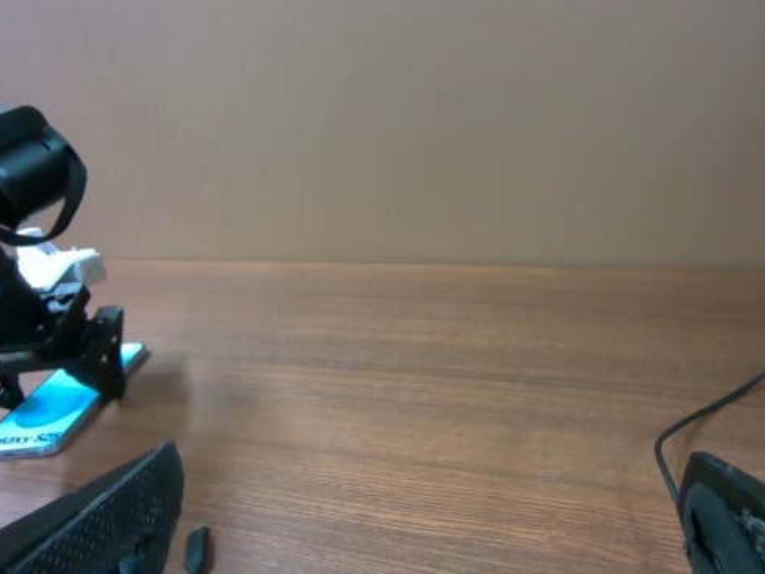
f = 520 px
Give me the range from the camera to the phone at (31, 436). A rough figure will do. Don't use digits.

thirty-nine centimetres

how far left or right do the fingers have to go to be in line with the phone at (31, 436)
A rough figure will do. Don't use digits.

left thirty centimetres

